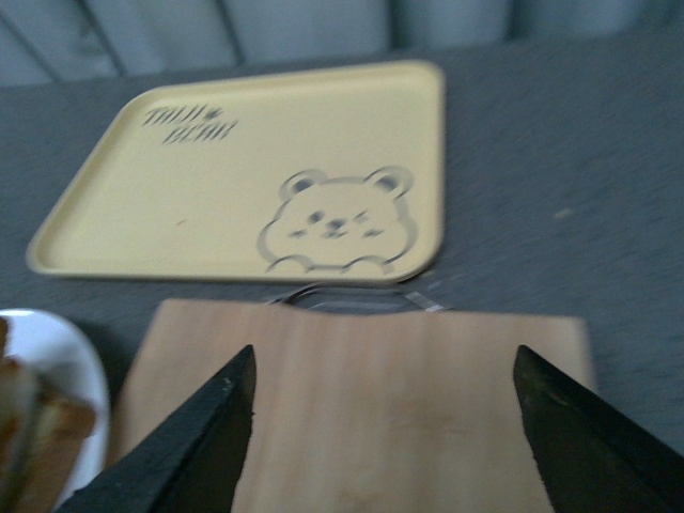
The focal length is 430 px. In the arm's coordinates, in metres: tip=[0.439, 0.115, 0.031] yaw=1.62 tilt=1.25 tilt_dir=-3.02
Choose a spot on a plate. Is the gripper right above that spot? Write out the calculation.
Plate: pixel (44, 341)
Going straight down, the gripper lands at: (412, 479)
Gap right in the picture ≈ -0.207 m
Gap up in the picture ≈ 0.079 m
Picture right, in the arm's axes = (cos(yaw), sin(yaw)) = (cos(1.62), sin(1.62)) = (-0.049, 0.999)
Picture up, in the arm's axes = (-sin(yaw), cos(yaw)) = (-0.999, -0.049)
Move = gap right × picture right + gap up × picture up = -0.207 × (-0.049, 0.999) + 0.079 × (-0.999, -0.049) = (-0.069, -0.211) m
Target = tip + move = (0.439, 0.115) + (-0.069, -0.211) = (0.370, -0.096) m
Distance to move = √((-0.069)² + (-0.211)²) = 0.222 m
Lined up (within 0.02 m)? 0.222 ≥ 0.02, so no
